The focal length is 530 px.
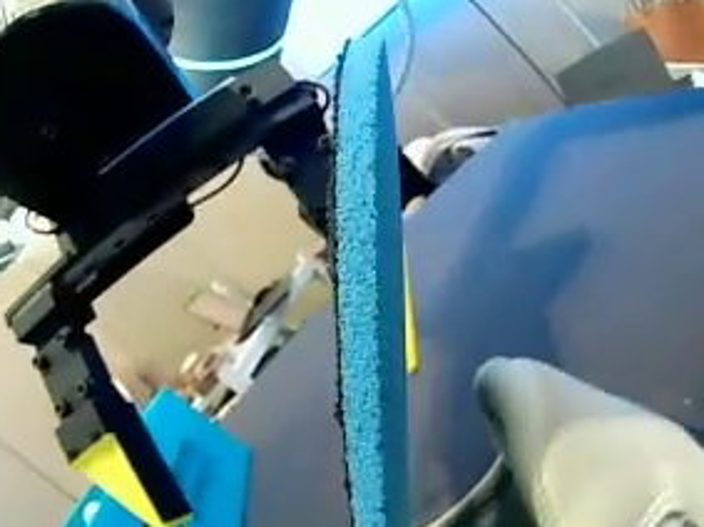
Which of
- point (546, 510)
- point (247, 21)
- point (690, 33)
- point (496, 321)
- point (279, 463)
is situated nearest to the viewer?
point (546, 510)

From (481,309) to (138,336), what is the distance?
2237 mm

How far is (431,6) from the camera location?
6.109ft

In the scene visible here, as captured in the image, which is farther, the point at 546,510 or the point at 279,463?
the point at 279,463

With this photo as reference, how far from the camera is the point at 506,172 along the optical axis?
2.252 feet

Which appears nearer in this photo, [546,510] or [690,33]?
[546,510]

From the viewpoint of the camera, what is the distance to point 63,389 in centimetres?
15.5

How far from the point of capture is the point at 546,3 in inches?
68.39

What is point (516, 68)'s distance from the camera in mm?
1932

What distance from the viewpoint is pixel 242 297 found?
2.198 meters

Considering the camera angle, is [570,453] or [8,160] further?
[8,160]

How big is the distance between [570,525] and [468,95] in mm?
2096

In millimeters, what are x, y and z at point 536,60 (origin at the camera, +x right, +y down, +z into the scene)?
(685, -841, 1899)

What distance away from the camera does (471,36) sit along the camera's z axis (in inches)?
75.07

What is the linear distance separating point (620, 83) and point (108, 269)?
4.742ft

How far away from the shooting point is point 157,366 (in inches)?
92.31

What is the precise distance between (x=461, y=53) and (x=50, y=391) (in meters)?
2.056

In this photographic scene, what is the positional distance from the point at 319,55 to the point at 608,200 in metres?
1.662

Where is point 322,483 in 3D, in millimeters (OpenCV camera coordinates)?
(-27, 180, 407)

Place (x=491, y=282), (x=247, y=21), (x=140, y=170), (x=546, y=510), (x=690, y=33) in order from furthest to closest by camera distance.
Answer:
(x=690, y=33) > (x=491, y=282) > (x=247, y=21) > (x=140, y=170) > (x=546, y=510)

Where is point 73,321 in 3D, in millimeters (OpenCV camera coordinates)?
(-99, 15, 169)

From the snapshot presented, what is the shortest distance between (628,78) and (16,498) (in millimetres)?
2605

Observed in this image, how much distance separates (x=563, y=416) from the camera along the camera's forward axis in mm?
86
